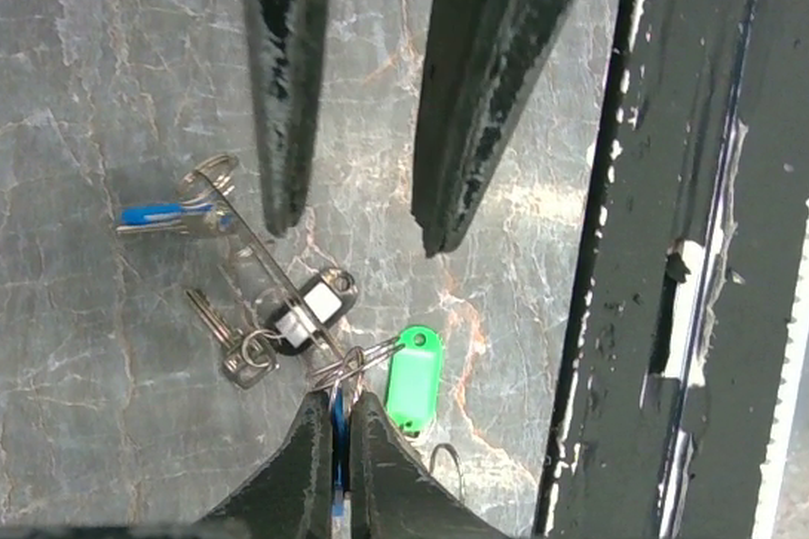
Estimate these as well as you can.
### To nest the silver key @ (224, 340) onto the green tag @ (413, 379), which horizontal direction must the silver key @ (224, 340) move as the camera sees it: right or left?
right

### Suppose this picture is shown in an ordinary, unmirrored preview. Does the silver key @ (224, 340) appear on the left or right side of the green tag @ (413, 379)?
left

